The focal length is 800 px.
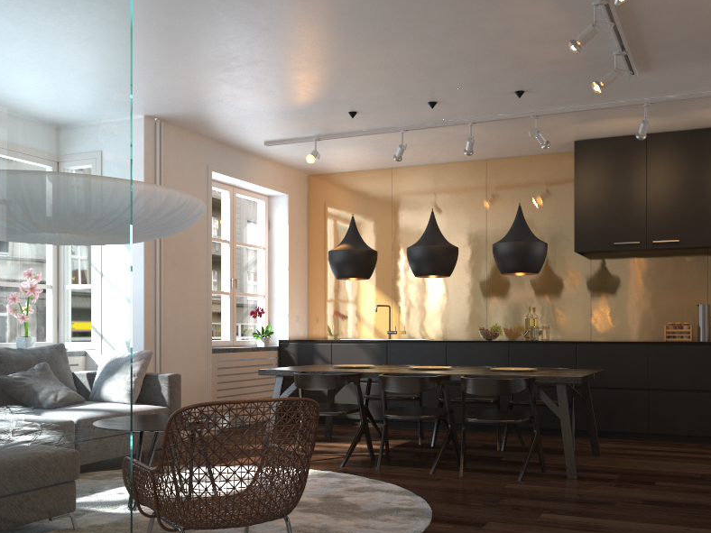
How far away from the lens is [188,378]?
7183 millimetres

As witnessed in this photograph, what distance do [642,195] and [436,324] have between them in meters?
2.51

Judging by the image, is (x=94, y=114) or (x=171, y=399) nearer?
(x=94, y=114)

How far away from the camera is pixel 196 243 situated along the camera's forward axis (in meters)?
7.39

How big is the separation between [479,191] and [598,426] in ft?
9.10

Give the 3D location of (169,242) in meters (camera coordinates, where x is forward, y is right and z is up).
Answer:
(7.04, -1.63, 0.21)

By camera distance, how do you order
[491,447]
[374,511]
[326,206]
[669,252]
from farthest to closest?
1. [326,206]
2. [669,252]
3. [491,447]
4. [374,511]

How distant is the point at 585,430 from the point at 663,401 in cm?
74

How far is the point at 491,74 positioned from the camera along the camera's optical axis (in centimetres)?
572

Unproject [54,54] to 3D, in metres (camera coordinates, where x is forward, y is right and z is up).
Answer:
(2.53, -0.92, 0.65)

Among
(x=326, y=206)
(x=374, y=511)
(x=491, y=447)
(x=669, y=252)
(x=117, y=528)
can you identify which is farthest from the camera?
(x=326, y=206)

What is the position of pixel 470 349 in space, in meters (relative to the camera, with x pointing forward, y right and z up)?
(7.67, 1.12, -0.80)

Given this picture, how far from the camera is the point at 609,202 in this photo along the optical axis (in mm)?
7448

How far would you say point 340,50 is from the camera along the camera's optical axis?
5258 mm

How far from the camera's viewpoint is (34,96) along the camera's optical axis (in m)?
2.56

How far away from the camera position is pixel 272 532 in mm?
3771

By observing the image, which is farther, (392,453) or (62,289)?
(392,453)

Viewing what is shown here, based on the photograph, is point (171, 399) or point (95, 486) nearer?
point (95, 486)

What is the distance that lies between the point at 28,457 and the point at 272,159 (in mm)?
6289

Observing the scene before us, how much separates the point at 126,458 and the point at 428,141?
5.83 metres

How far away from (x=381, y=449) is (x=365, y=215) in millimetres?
3877

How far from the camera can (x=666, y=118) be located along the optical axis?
270 inches

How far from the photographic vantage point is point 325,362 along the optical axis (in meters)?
8.33
